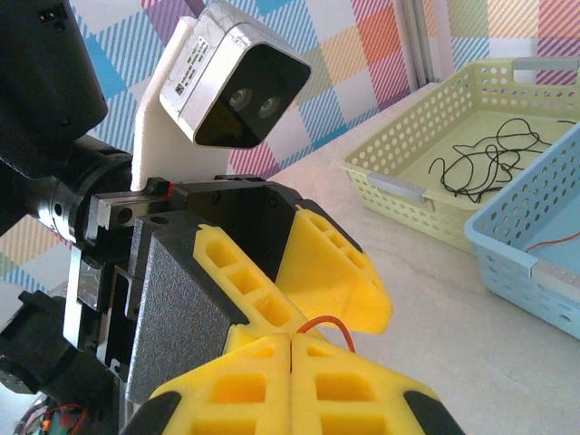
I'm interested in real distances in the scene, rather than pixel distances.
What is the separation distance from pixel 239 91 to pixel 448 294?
0.32 meters

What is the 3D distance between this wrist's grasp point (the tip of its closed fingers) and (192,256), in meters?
0.04

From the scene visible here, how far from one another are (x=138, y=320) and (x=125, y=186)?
0.07 meters

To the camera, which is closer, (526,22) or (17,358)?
(17,358)

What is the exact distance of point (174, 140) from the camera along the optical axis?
140 mm

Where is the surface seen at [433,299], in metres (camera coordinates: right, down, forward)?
(0.149, 0.081, 0.357)

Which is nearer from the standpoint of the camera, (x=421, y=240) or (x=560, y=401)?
(x=560, y=401)

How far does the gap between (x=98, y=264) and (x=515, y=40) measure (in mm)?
685

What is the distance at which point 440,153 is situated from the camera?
1.730ft

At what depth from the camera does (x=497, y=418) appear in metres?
0.26

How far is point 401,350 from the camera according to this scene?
13.01 inches

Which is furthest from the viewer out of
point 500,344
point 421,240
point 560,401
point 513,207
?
point 421,240

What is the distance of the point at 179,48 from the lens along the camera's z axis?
0.386 feet

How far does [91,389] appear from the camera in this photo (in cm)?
41.0

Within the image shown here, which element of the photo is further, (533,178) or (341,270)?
(533,178)

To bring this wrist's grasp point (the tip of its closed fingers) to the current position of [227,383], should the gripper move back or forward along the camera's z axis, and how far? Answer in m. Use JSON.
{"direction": "back", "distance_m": 0.022}

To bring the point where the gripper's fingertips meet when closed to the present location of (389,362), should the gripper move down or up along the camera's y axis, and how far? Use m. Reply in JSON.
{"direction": "down", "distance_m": 0.097}

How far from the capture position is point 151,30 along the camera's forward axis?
1.860ft

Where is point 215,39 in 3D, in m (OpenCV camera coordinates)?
(-0.022, -0.056, 0.111)

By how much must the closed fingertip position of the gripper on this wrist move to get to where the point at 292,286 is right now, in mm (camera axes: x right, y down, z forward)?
(2, -3, 78)

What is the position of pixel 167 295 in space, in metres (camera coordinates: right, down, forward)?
(-0.033, 0.022, 0.099)

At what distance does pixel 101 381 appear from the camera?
1.378 feet

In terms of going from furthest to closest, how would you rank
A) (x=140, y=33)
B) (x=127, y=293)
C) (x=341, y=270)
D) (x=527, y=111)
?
(x=140, y=33)
(x=527, y=111)
(x=341, y=270)
(x=127, y=293)

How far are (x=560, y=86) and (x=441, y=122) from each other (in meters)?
0.15

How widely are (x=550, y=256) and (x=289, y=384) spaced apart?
0.37 m

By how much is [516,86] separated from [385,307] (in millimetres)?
510

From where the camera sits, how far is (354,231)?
479 mm
